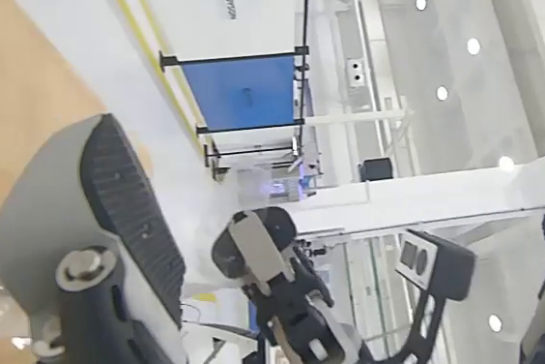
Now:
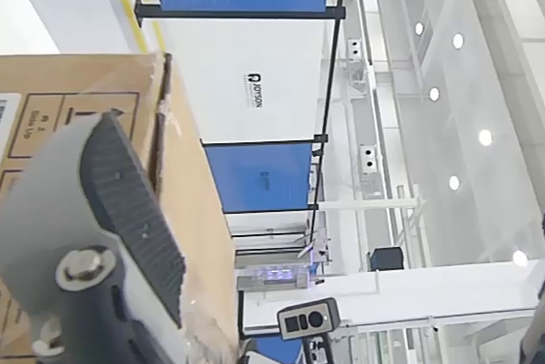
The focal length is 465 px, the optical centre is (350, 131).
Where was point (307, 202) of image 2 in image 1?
[293, 117]
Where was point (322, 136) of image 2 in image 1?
[302, 49]
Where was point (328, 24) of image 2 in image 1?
out of view
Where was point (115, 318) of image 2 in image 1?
on the gripper
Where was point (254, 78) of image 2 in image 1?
out of view
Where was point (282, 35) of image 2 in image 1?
out of view
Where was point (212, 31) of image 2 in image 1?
out of view
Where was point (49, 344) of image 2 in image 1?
on the gripper
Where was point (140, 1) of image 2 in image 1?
out of view
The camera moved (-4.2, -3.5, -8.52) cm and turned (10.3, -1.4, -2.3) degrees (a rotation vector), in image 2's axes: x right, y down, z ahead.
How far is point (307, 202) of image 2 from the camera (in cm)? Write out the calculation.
In image 1: (293, 117)
Lens distortion: small
Without the rotation = (293, 117) rotated by (-10.3, 1.4, 2.3) degrees = (303, 199)
Parallax in x = 303 − 307 = -4 px, too small to triangulate
Depth ≈ 441.2 cm
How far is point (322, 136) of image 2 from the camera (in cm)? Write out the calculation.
In image 1: (302, 49)
Lens distortion: small
Without the rotation = (302, 49) rotated by (-10.3, 1.4, 2.3) degrees = (316, 132)
Parallax in x = 316 − 322 = -6 px, too small to triangulate
Depth ≈ 368.5 cm
